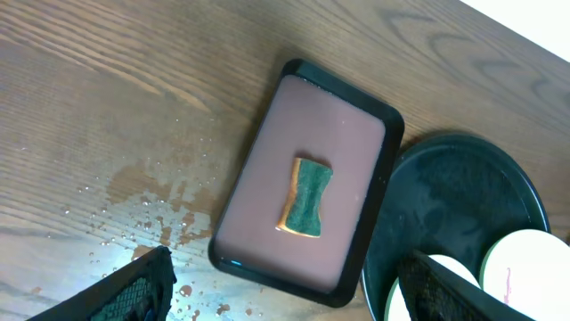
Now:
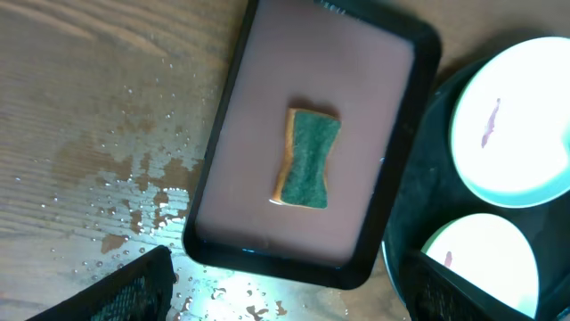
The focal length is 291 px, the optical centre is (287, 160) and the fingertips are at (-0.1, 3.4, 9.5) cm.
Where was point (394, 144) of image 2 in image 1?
[372, 190]
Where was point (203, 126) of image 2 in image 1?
[229, 165]
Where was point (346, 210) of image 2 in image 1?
[334, 241]
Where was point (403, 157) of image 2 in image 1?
[378, 201]
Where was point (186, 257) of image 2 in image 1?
[202, 272]
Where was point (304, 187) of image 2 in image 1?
[303, 218]
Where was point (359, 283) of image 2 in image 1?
[344, 303]
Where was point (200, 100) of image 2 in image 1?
[230, 146]
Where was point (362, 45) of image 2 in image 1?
[348, 120]
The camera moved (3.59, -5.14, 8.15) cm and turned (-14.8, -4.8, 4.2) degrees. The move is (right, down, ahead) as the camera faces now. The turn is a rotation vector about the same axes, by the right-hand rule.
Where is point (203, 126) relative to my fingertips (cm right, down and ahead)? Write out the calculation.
In image 1: (229, 165)
Lens distortion: small
With the camera's turn undone = (229, 165) rotated by (14.8, 4.8, -4.2) degrees = (251, 92)
Parallax in x = 251 - 203 = 48 px
Pixels from centre = 251 - 287 = -36 px
Depth = (focal length × move right - pixels from centre × move ahead) / parallax = (291 × 3.59 - (-36) × 8.15) / 48 = (1044.69 - (-293.4)) / 48 = 1338.09 / 48 = 27.9 cm
Right of the camera = (x - centre x) × depth / focal length = (203 - 287) × 27.9 / 291 = -8.1 cm
Down from the camera = (y - centre y) × depth / focal length = (126 - 160) × 27.9 / 291 = -3.3 cm
From the fingertips = (right, down, depth) - fingertips = (-8.1, -3.3, 27.9) - (-0.1, 3.4, 9.5) = (-8.0, -6.7, 18.4) cm
If I closed now, would that point be between the fingertips? no
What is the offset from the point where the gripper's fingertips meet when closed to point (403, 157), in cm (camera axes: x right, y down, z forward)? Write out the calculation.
In image 1: (378, 201)
Lens distortion: small
With the camera's turn undone = (378, 201) rotated by (14.8, 4.8, -4.2) degrees = (406, 118)
Parallax in y = 118 - 157 = -39 px
Pixels from centre = 118 - 160 = -42 px
Depth = (focal length × move down - pixels from centre × move ahead) / parallax = (291 × (-5.14) - (-42) × 8.15) / (-39) = (-1495.74 - (-342.3)) / (-39) = -1153.44 / (-39) = 29.6 cm
Right of the camera = (x - centre x) × depth / focal length = (403 - 287) × 29.6 / 291 = 11.8 cm
Down from the camera = (y - centre y) × depth / focal length = (157 - 160) × 29.6 / 291 = -0.3 cm
From the fingertips = (right, down, depth) - fingertips = (11.8, -0.3, 29.6) - (-0.1, 3.4, 9.5) = (11.9, -3.7, 20.1) cm
If I closed now, would that point be between the fingertips? no
